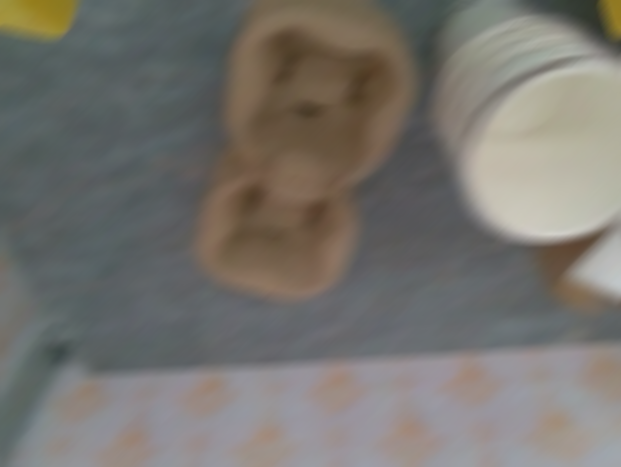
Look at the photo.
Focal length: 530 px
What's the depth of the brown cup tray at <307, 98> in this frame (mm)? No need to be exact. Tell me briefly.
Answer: Roughly 346 millimeters from the viewpoint.
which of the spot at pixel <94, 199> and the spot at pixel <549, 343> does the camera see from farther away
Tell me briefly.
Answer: the spot at pixel <549, 343>
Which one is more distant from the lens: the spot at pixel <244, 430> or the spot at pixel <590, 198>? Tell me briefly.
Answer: That's the spot at pixel <244, 430>.
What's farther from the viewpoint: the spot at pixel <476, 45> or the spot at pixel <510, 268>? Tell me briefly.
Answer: My answer is the spot at pixel <510, 268>.
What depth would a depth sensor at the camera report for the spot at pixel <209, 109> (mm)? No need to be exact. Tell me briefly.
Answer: Roughly 420 millimeters from the viewpoint.
